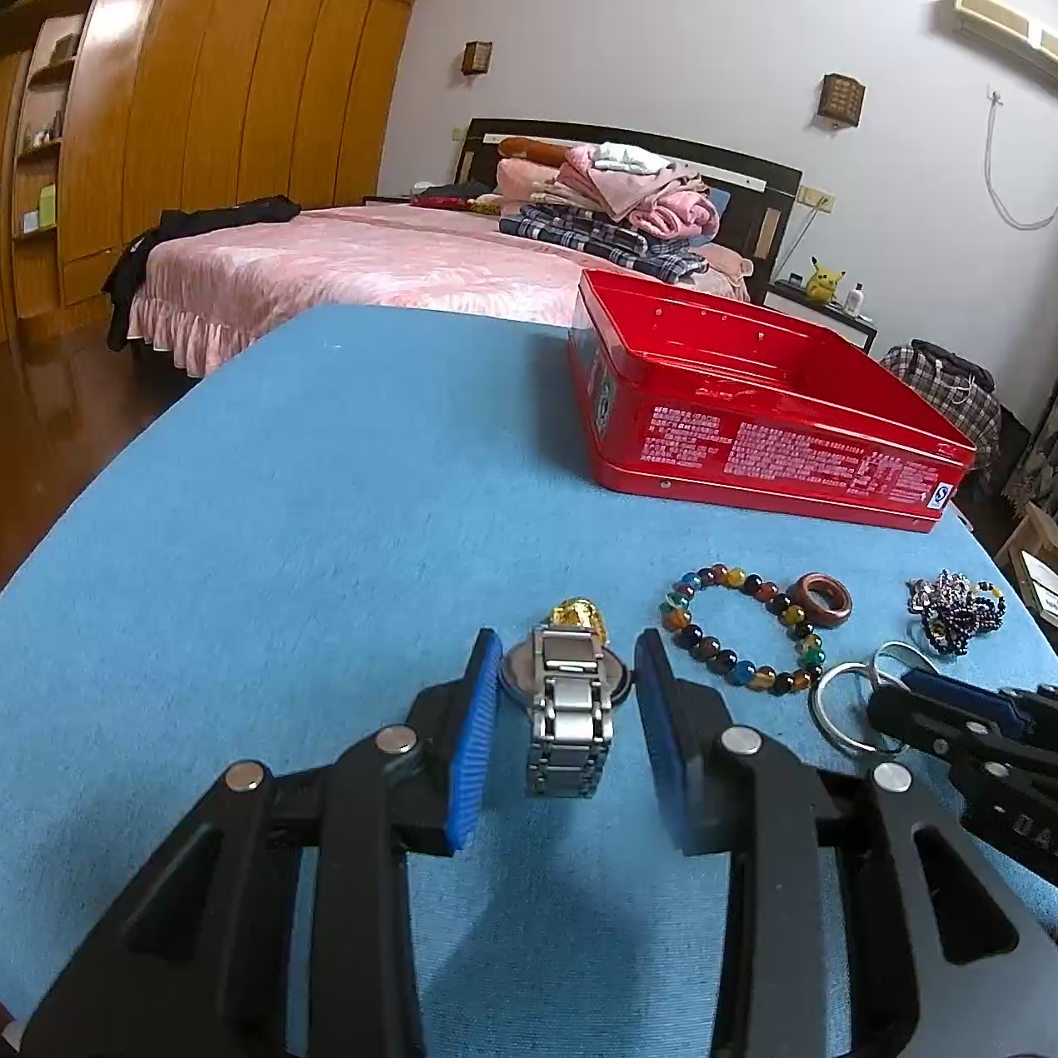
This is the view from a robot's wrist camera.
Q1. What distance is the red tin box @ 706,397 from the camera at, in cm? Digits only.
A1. 21.4

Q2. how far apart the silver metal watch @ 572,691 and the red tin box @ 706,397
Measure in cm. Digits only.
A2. 15.8

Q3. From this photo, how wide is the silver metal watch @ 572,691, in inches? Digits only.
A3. 0.6

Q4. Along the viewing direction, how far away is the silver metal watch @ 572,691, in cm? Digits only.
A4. 9.8

